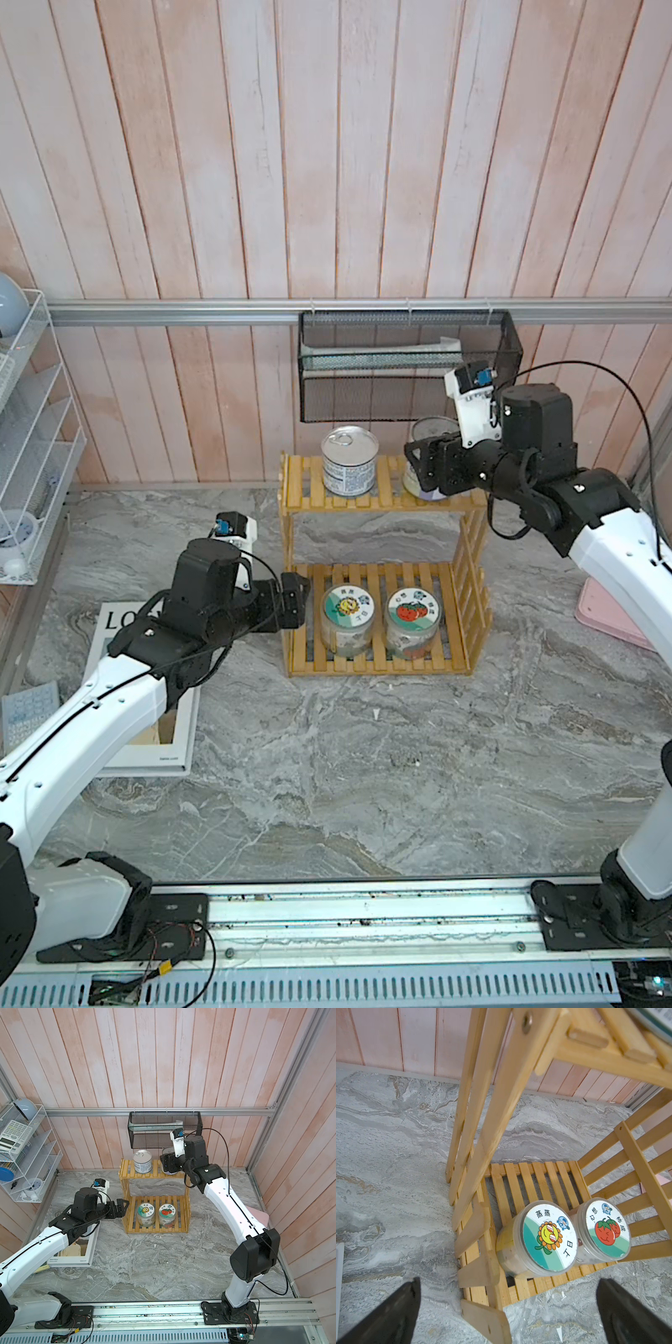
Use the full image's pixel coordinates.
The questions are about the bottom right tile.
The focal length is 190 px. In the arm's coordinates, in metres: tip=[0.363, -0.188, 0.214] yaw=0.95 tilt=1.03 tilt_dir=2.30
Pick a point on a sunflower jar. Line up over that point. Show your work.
Sunflower jar: pixel (549, 1236)
Where the gripper would land: (486, 1288)
Error right in the picture ≈ 0.086 m
Error up in the picture ≈ 0.053 m
Picture right, in the arm's axes = (cos(yaw), sin(yaw)) = (cos(0.95), sin(0.95)) = (0.582, 0.813)
Picture up, in the arm's axes = (-sin(yaw), cos(yaw)) = (-0.813, 0.582)
Move = error right · picture right + error up · picture up = 0.086 · (0.582, 0.813) + 0.053 · (-0.813, 0.582) = (0.007, 0.101) m
Goal = tip + move = (0.363, -0.188) + (0.007, 0.101) = (0.370, -0.087) m
Length of the move = √(0.007² + 0.101²) = 0.101 m
Already lined up (within 0.02 m)? 0.101 ≥ 0.02, so no
